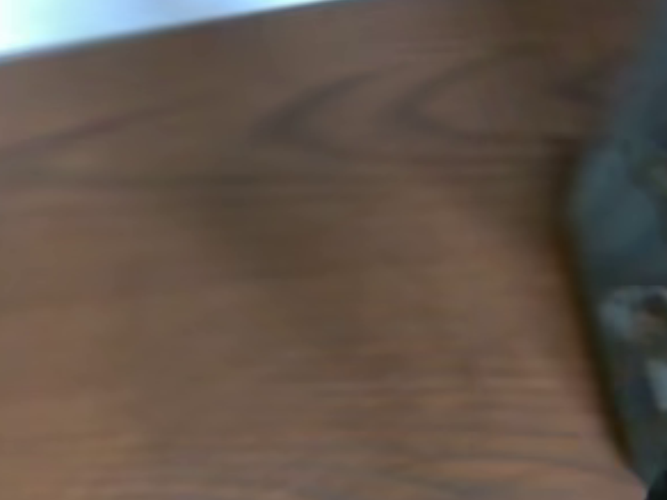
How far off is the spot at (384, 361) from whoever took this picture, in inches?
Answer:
About 18.6 in.
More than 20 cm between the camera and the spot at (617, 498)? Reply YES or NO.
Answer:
YES
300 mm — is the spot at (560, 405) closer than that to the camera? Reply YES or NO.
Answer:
NO
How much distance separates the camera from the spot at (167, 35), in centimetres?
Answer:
Maybe 55.5 cm.
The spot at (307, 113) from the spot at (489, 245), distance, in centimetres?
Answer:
Around 15.3 cm.
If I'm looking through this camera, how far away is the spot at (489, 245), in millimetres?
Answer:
I'd say 500 mm.
